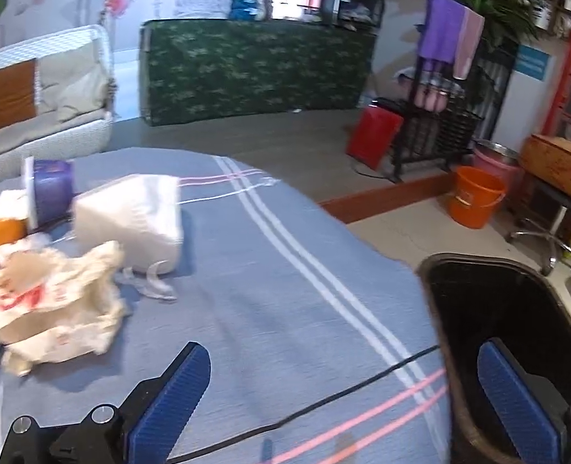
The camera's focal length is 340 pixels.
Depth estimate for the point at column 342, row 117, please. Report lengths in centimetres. 260.8 cm
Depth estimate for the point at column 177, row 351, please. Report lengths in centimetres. 21.2 cm
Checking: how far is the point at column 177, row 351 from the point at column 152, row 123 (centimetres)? 226.8 cm
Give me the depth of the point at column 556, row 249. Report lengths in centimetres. 142.2 cm
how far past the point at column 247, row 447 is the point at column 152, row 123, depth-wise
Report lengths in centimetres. 198.4 cm
